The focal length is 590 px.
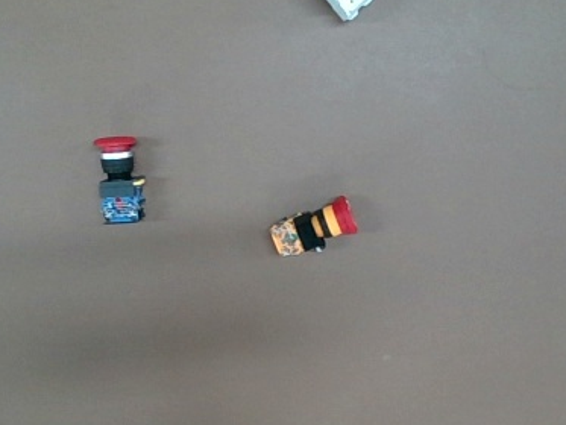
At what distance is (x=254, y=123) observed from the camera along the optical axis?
562 mm

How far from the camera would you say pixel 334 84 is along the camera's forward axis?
1.818 feet

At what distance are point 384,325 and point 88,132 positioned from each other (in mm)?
343

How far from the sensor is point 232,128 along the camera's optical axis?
56.3 cm

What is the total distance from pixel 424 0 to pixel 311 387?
38.6 cm

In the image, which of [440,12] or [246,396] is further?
[246,396]

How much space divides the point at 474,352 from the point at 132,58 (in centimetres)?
43.9

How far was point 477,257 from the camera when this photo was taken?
1.875ft

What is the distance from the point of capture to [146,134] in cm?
56.7

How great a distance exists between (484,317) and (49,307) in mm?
442

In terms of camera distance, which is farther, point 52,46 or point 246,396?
point 246,396

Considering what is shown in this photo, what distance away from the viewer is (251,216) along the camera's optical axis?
1.884 feet

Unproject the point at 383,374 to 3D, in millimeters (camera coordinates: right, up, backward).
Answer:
(103, -167, -592)

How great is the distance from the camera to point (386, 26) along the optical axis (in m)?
0.545

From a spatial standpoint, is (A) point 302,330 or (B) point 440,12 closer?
(B) point 440,12

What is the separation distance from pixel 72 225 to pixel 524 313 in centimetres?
45.8

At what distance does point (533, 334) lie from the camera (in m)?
0.581

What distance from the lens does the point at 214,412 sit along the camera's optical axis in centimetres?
60.4

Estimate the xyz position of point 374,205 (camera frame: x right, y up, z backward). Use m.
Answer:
(0.088, 0.006, -0.568)

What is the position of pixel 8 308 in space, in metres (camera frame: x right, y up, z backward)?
(-0.281, -0.099, -0.596)

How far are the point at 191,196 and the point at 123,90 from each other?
11.6 cm
